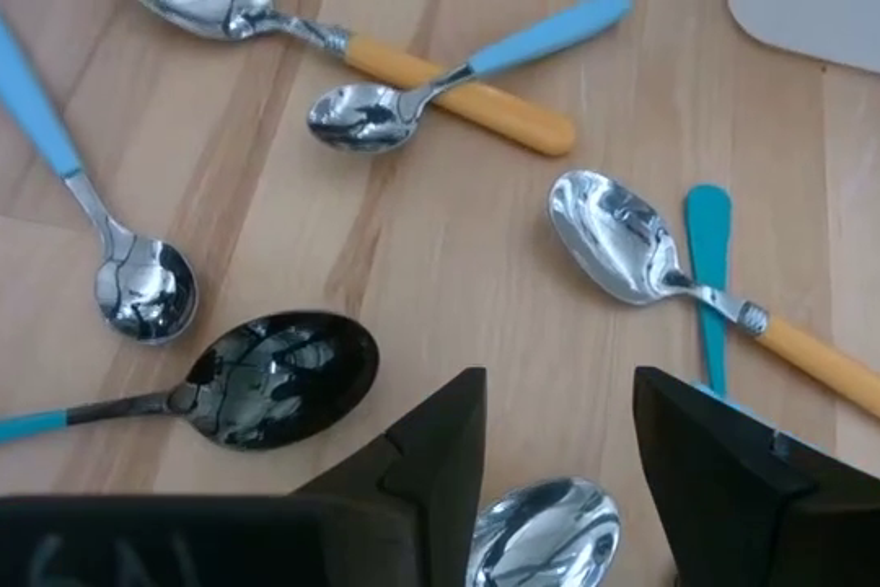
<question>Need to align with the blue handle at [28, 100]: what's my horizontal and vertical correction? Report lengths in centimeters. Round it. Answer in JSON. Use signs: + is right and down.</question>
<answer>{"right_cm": -18, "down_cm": -6}</answer>
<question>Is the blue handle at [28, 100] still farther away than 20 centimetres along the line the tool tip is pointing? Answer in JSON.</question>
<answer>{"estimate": false}</answer>
